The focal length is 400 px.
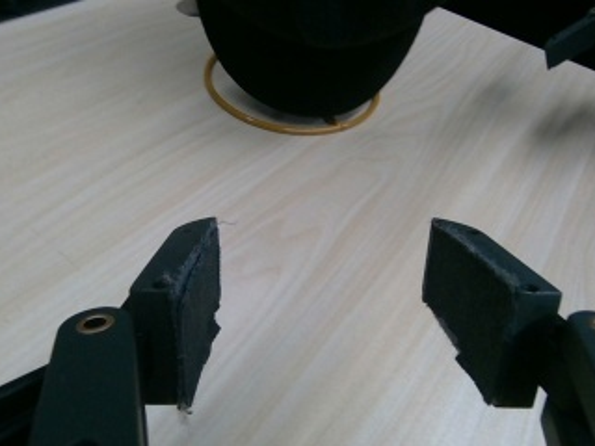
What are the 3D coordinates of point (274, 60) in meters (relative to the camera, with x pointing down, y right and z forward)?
(-0.114, -0.016, 0.282)

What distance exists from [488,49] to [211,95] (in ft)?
1.11

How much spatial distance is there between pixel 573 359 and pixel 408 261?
0.20 m

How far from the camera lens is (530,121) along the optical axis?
38.5 cm

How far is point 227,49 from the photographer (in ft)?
0.95

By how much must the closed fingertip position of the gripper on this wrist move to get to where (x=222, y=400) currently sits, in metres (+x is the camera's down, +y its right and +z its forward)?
(0.078, -0.043, 0.077)

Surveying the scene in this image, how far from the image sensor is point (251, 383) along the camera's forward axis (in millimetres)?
196

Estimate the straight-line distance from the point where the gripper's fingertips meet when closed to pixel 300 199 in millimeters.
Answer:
168

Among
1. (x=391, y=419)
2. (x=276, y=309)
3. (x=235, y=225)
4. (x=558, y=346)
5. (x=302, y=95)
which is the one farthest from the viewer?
(x=302, y=95)

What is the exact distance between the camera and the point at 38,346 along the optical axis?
0.19 m

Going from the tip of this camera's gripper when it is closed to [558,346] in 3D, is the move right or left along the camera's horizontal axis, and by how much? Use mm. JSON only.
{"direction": "right", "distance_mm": 37}

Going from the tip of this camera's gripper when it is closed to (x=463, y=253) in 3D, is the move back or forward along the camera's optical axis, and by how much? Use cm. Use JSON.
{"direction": "back", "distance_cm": 2.5}

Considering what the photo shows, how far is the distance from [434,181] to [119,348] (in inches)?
11.35

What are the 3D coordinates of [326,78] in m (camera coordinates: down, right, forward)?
(-0.105, 0.021, 0.294)

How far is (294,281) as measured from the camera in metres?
0.24

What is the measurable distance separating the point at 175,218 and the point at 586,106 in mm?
425

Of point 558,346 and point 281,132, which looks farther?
point 281,132

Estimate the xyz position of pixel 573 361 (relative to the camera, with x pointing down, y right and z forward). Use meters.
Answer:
(0.022, 0.043, 0.064)

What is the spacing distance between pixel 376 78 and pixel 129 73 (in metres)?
0.21

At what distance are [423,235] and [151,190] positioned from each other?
0.605 feet

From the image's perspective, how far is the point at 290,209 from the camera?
27.3cm

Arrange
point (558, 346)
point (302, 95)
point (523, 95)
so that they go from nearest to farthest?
point (558, 346)
point (302, 95)
point (523, 95)

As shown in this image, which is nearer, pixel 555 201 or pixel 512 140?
pixel 555 201

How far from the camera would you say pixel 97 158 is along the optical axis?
0.907 ft

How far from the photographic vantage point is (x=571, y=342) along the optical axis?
0.07m

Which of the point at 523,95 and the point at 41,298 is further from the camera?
the point at 523,95

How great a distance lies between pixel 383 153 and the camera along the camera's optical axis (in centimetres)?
32.4
